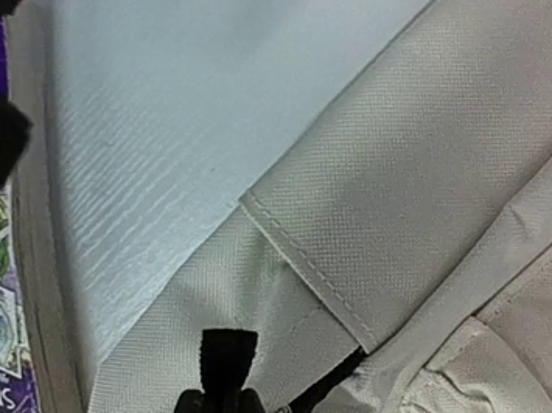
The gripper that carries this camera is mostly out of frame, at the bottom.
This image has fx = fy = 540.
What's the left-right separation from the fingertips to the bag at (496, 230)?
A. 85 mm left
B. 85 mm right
B.
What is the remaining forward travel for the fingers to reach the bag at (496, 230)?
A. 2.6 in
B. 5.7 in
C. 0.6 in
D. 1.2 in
A.
